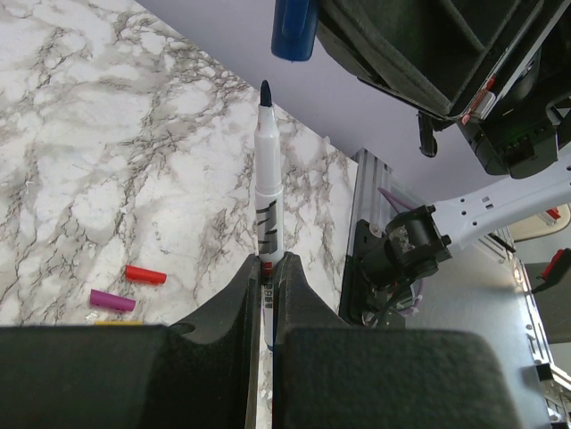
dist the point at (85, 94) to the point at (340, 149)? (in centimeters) 49.9 cm
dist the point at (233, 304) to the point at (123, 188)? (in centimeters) 36.4 cm
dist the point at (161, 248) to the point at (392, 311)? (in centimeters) 36.2 cm
